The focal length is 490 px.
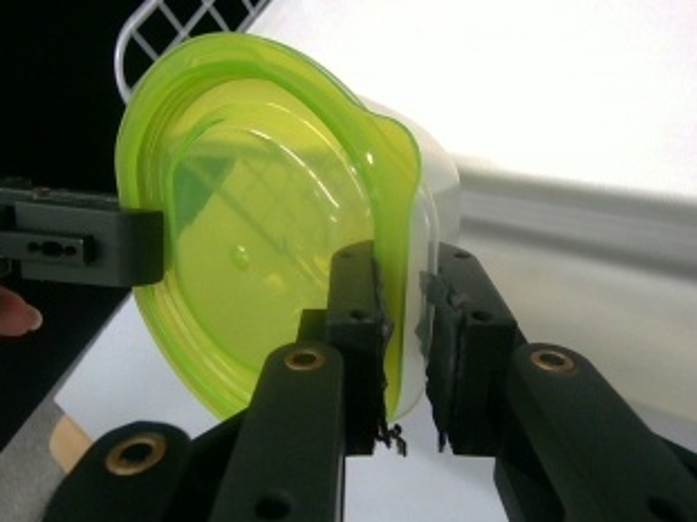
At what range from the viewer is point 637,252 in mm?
318

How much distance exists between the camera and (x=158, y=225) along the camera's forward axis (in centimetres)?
14.9

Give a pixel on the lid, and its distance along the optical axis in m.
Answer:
(247, 252), 0.136 m

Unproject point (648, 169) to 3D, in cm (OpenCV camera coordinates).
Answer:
(21.6, -6.6, 34.6)

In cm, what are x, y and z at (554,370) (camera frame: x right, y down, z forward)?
(2.9, 1.6, 6.8)

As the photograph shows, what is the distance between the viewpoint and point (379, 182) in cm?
9.6

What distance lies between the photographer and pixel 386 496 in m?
0.319

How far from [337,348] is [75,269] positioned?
0.369 ft

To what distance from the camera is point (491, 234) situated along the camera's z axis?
0.375 meters

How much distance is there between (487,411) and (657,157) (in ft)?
1.151

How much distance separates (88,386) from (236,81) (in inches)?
19.20

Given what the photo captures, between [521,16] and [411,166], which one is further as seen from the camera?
[521,16]

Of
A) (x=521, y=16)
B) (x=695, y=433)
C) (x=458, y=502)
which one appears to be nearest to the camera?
(x=695, y=433)

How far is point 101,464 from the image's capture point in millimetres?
53

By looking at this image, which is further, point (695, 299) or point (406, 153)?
point (695, 299)

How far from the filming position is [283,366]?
70 millimetres

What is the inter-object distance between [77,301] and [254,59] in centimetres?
53.3

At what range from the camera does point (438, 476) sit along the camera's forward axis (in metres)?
0.312
